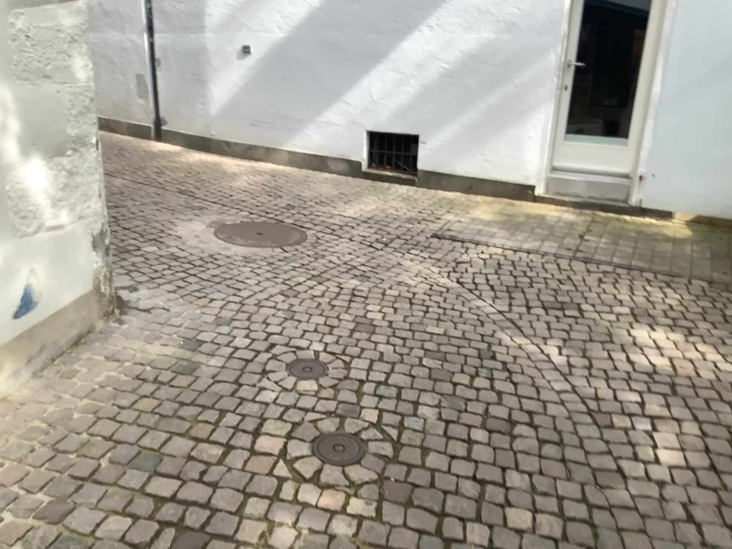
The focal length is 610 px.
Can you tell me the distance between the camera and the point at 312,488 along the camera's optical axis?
206 cm

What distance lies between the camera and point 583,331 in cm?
344

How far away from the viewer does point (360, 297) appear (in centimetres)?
375

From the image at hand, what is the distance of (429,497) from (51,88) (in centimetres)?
218

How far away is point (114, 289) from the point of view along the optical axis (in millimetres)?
3469

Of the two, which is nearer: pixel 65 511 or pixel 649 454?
pixel 65 511

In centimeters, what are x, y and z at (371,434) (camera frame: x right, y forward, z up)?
(5, 237, -63)

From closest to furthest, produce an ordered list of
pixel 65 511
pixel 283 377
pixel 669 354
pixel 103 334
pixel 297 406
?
pixel 65 511 → pixel 297 406 → pixel 283 377 → pixel 103 334 → pixel 669 354

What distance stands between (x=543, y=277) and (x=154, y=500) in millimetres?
3082

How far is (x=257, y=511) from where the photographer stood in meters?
1.94

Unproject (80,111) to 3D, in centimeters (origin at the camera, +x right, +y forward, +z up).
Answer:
(-124, 269, 72)

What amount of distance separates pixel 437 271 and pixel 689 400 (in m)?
1.89

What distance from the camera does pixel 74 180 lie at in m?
2.71

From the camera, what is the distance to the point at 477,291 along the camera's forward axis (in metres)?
3.98

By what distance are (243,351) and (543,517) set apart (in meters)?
1.56

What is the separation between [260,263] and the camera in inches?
165

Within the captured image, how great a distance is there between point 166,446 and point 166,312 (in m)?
1.21

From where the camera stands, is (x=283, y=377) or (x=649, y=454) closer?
(x=649, y=454)

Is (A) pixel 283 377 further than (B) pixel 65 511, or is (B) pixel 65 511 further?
(A) pixel 283 377

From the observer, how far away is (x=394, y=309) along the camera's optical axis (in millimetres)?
3635

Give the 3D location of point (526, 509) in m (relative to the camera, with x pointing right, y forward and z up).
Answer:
(0.56, 2.04, -0.79)

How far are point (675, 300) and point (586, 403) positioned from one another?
1.60m

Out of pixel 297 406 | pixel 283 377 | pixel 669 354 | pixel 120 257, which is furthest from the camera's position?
pixel 120 257
